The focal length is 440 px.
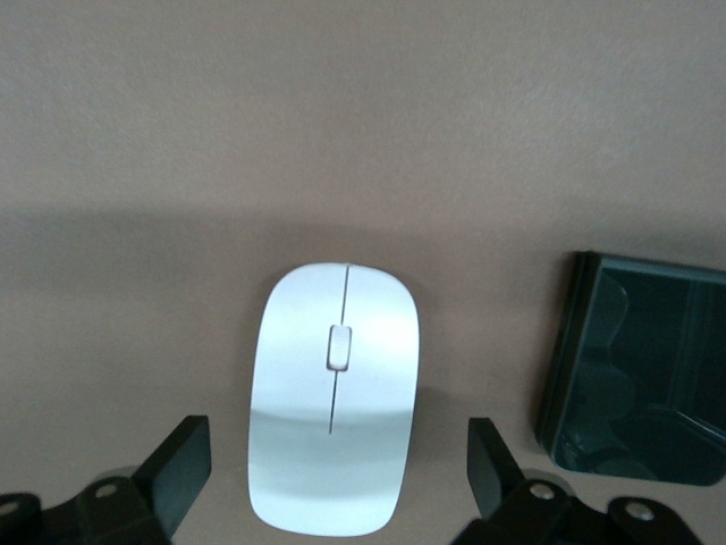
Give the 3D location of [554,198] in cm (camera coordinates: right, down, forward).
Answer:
(6.7, -2.8, 15.7)

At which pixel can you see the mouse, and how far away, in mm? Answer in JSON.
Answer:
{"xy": [335, 410], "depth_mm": 154}

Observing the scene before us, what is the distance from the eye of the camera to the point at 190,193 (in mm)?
154

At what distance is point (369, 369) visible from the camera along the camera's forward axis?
15.2 centimetres

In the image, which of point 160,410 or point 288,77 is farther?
point 160,410

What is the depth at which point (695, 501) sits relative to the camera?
18.3cm

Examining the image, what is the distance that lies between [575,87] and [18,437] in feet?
0.808

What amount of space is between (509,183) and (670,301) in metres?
0.069

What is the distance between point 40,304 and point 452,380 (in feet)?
0.516

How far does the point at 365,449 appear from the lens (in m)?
0.158

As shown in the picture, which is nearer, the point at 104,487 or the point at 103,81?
the point at 104,487

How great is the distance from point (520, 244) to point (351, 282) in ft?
0.209

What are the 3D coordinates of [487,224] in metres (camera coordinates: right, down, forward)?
(0.043, -0.019, 0.158)

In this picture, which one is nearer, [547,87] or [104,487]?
[104,487]

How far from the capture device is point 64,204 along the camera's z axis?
15.5 cm

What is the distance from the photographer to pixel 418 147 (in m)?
0.153

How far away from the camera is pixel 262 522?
0.182 meters

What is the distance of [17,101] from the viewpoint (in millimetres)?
147
